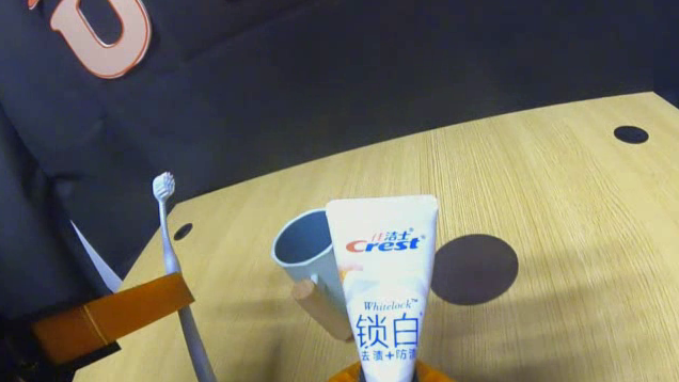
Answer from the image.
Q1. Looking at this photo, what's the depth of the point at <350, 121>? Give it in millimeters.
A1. It's 583 mm away.

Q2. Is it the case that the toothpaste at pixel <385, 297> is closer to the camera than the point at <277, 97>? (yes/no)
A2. Yes.

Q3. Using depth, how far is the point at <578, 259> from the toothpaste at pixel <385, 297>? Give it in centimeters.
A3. approx 24.3 cm

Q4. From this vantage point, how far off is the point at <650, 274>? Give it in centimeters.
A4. Maybe 19.2 cm.

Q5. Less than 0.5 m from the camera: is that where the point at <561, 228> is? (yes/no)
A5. Yes.

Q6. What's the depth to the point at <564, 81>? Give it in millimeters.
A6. Approximately 434 mm.

